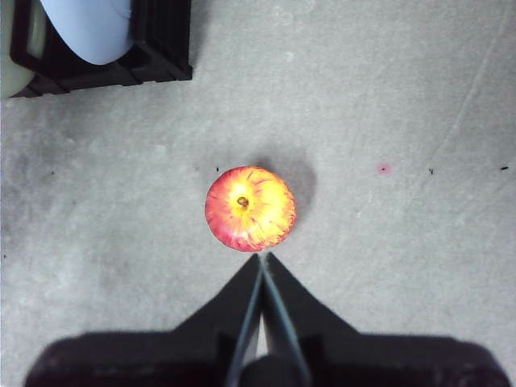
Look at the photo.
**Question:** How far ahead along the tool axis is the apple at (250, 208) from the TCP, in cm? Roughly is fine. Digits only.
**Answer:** 15

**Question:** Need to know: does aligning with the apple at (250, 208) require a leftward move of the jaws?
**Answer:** yes

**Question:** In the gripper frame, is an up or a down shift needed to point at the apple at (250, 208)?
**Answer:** down

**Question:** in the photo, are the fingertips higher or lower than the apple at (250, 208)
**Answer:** lower

